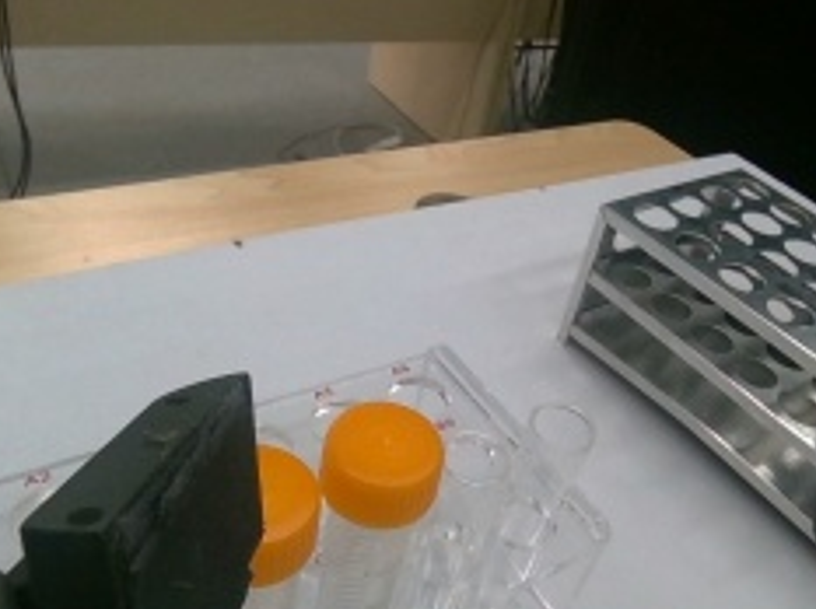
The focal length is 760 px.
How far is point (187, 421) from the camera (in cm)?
7.8
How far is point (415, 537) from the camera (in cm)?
14.8
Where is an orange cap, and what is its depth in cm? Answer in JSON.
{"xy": [383, 446], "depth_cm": 13.0}
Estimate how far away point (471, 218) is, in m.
0.43
